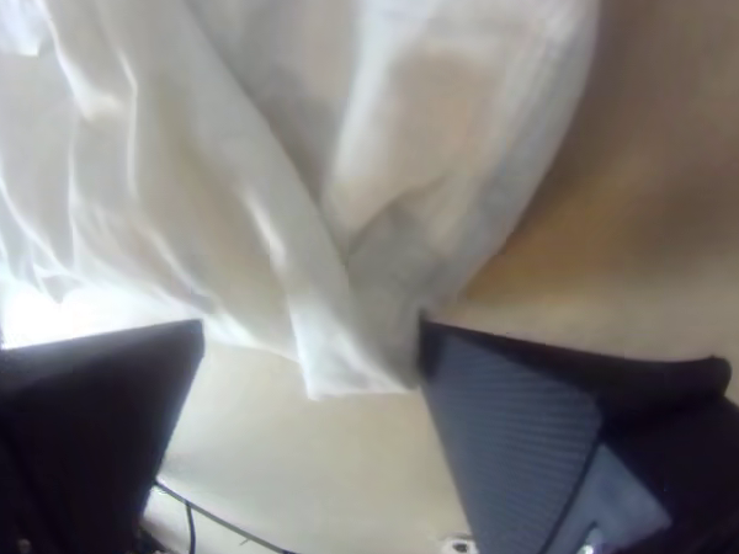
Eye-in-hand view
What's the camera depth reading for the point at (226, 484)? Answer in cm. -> 25.0 centimeters, roughly.
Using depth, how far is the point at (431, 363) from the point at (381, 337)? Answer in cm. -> approx 1.9 centimeters
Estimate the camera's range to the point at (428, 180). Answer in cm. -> I'd say 10.3 centimeters.
